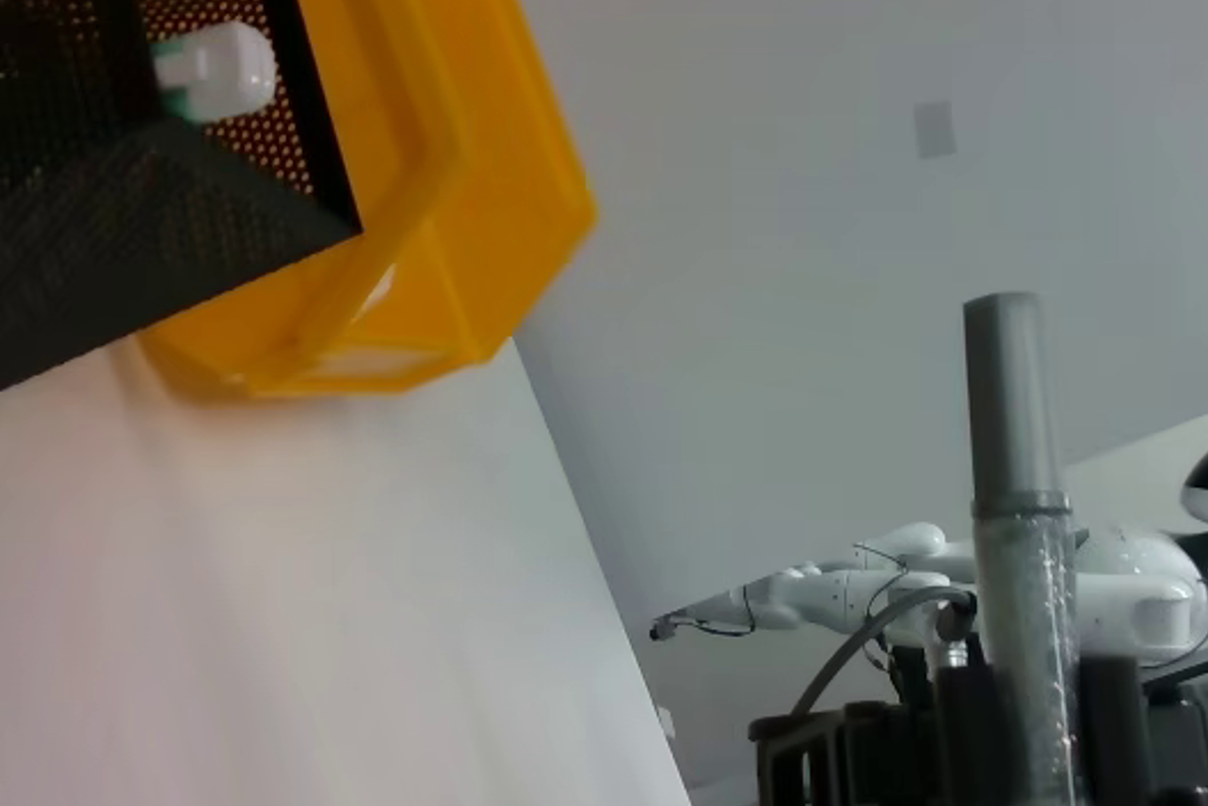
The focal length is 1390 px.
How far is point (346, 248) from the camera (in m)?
0.389
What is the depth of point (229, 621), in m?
0.408
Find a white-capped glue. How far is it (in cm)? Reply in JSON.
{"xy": [216, 69], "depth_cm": 24.6}
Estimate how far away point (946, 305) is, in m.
0.788
